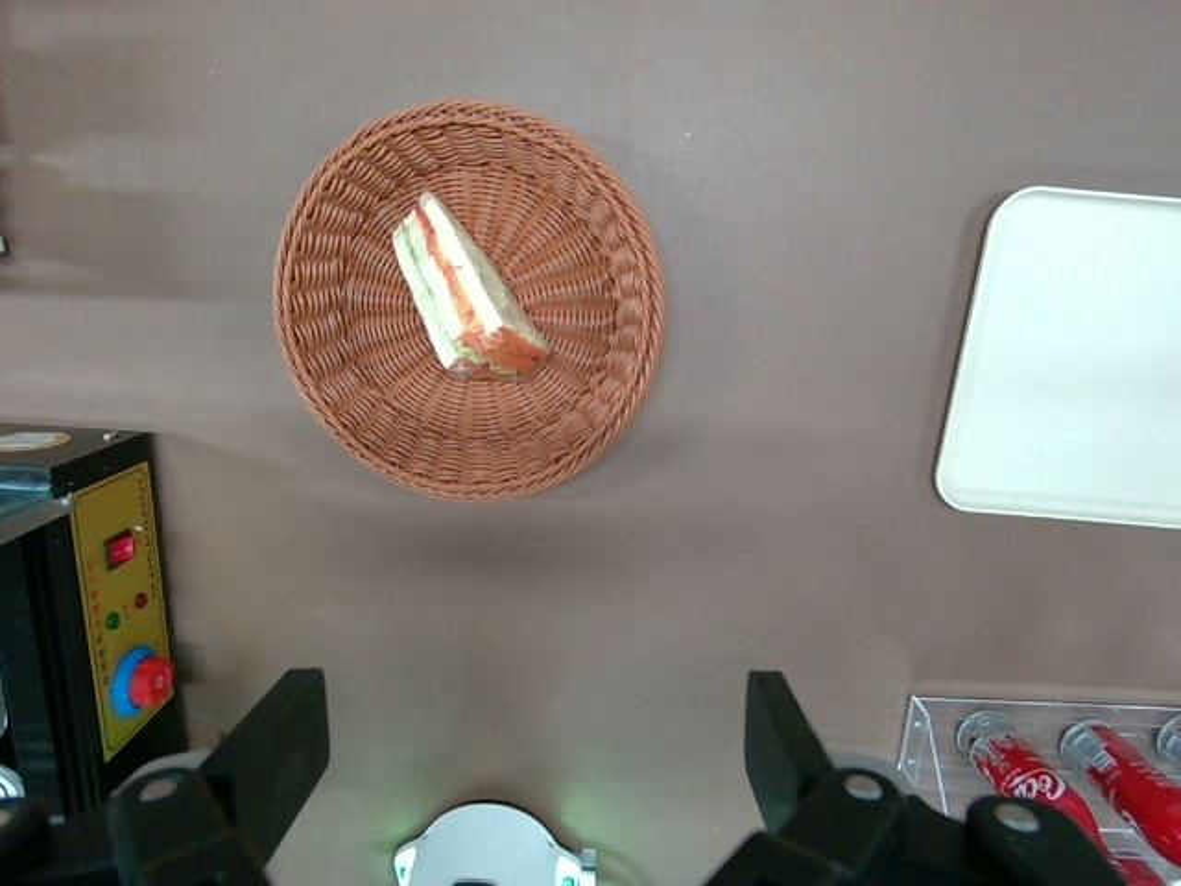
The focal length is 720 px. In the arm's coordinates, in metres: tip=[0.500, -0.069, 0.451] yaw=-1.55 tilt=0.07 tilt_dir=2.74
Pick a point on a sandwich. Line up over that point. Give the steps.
Sandwich: at (482, 333)
Spot straight below the gripper: (591, 398)
Offset right in the image ~ -0.068 m
Offset up in the image ~ 0.058 m
Image right, in the arm's axes = (cos(yaw), sin(yaw)) = (cos(-1.55), sin(-1.55)) = (0.021, -1.000)
Image up, in the arm's axes = (-sin(yaw), cos(yaw)) = (1.000, 0.021)
Move = offset right * image right + offset up * image up = -0.068 * (0.021, -1.000) + 0.058 * (1.000, 0.021) = (0.057, 0.069) m
New position = tip + move = (0.500, -0.069) + (0.057, 0.069) = (0.557, 0.000) m
Length of the move = sqrt(0.057**2 + 0.069**2) = 0.089 m
Lined up before the move (within 0.02 m)? 0.089 >= 0.02, so no
